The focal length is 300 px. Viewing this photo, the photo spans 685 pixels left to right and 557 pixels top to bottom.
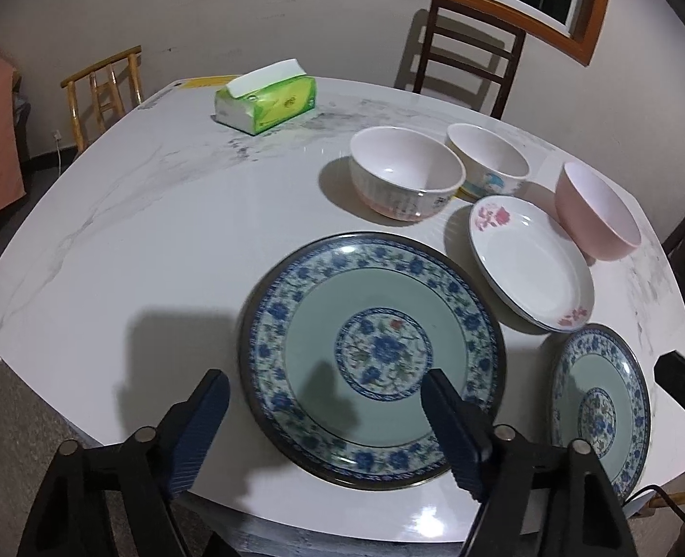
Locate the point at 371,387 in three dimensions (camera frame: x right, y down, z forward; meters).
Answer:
(0.020, 0.075, 0.196)

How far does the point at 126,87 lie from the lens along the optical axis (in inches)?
35.22

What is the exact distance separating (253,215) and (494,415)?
0.903 feet

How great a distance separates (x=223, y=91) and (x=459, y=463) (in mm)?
466

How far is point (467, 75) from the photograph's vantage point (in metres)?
0.891

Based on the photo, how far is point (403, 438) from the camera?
17.6 cm

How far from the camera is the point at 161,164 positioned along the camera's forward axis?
331 millimetres

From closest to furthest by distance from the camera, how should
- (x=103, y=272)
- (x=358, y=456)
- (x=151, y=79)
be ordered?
(x=358, y=456) < (x=103, y=272) < (x=151, y=79)

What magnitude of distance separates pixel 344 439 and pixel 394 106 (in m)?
0.526

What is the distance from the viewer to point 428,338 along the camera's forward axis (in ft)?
0.723

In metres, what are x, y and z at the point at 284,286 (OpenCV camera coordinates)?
(-0.044, 0.006, 0.221)

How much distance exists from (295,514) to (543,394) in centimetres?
22.3

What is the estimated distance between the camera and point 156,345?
0.199 meters

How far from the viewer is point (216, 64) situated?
92.3cm

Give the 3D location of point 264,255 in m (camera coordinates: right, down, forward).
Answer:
(-0.069, -0.020, 0.257)

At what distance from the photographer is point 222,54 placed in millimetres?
891

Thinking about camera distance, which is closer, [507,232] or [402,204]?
[402,204]

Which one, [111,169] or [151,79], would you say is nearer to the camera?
[111,169]

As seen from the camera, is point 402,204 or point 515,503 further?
point 402,204

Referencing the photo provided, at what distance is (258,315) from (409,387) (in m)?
0.119

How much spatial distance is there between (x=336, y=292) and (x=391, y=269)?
5.2 centimetres

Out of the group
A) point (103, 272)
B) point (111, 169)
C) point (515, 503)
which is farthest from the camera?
point (111, 169)

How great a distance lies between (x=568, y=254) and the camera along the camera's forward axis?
281 mm
